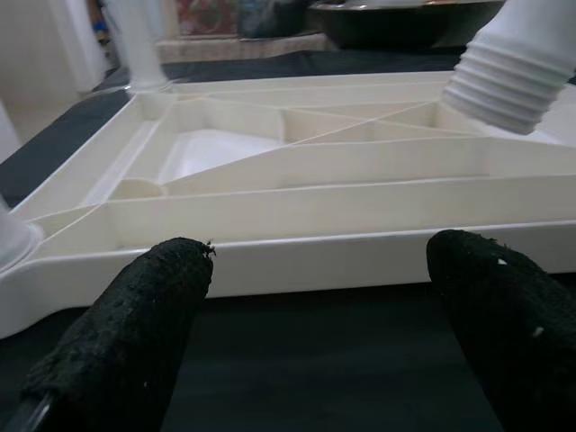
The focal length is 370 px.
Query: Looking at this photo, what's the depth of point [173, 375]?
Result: 3 inches
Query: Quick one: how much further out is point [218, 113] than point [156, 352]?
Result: 11 inches
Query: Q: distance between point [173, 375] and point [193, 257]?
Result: 1 inch
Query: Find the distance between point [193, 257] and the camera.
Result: 3 inches
